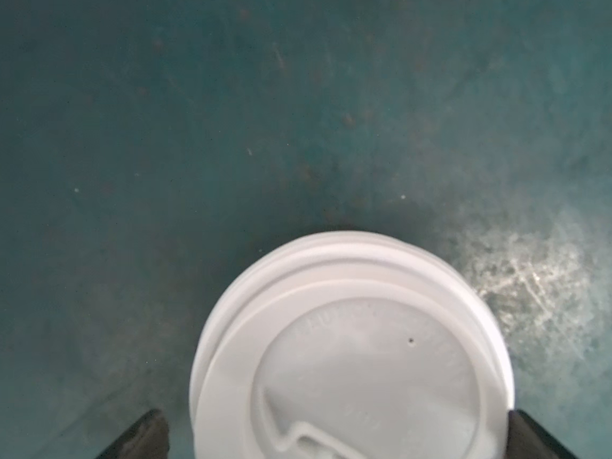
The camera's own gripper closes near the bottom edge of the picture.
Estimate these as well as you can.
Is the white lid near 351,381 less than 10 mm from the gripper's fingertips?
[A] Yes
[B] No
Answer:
[B]
